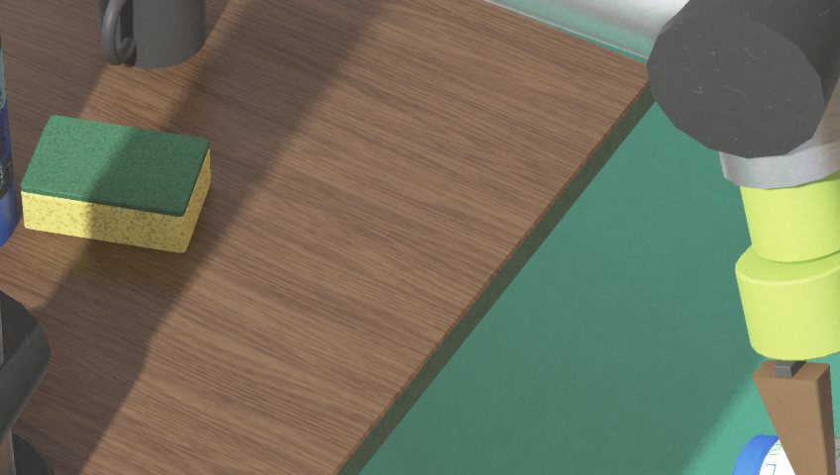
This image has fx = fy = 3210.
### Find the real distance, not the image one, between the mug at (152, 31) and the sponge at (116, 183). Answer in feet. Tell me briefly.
0.5 feet or so.

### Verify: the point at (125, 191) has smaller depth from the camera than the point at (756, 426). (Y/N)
Y

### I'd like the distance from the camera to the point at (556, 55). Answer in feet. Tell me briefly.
That's 7.3 feet.

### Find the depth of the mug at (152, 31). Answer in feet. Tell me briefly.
Looks like 7.2 feet.

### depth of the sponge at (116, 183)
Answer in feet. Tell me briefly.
Somewhere near 6.8 feet.

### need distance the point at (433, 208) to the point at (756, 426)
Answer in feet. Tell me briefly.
I get 2.5 feet.

